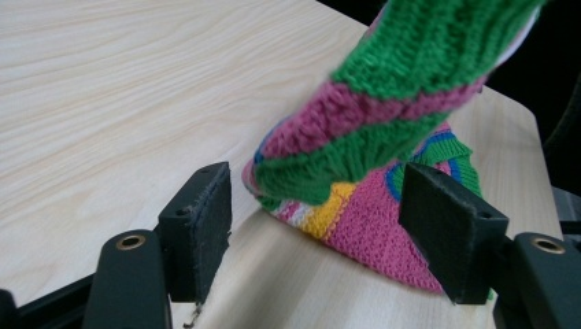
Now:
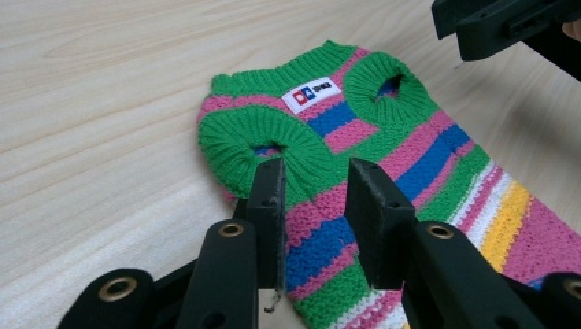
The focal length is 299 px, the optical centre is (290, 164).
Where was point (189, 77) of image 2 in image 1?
[70, 47]
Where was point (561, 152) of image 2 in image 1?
hidden
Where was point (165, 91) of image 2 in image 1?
[47, 56]
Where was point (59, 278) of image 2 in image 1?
out of view
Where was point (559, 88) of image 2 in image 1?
hidden
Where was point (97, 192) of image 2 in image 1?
out of view
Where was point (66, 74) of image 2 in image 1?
out of view
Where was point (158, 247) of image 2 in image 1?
[42, 146]
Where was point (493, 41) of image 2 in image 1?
moved
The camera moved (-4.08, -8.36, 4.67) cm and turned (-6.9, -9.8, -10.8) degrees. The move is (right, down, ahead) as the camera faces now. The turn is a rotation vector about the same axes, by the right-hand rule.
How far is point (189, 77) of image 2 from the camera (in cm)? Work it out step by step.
Match in image 1: (70, 47)
Lens distortion: small
Without the rotation = (70, 47) rotated by (6.9, 9.8, 10.8) degrees = (157, -17)
Parallax in y = -17 - 77 = -94 px
Pixels from centre = -17 - 164 = -181 px
Depth = (focal length * move down - pixels from centre * move ahead) / parallax = (299 * (-8.36) - (-181) * 4.67) / (-94) = (-2499.64 - (-845.27)) / (-94) = -1654.37 / (-94) = 17.6 cm
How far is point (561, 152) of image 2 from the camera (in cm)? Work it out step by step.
Match in image 1: hidden, so can't triangulate
Depth by eye ~ 23.4 cm
